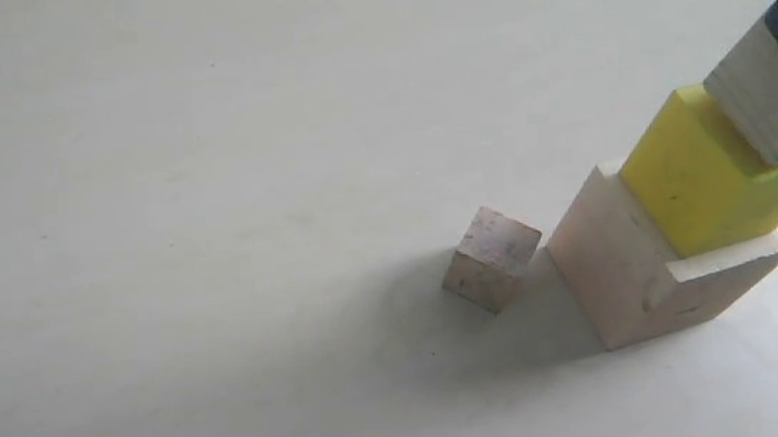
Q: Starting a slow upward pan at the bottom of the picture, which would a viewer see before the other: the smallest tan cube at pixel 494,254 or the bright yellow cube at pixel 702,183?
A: the smallest tan cube
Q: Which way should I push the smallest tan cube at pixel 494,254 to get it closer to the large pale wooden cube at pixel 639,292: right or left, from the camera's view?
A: right
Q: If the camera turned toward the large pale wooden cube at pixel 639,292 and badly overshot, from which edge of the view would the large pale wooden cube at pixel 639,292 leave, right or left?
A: left
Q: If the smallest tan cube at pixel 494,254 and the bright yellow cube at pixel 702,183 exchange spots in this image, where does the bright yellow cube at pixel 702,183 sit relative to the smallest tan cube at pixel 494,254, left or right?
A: left
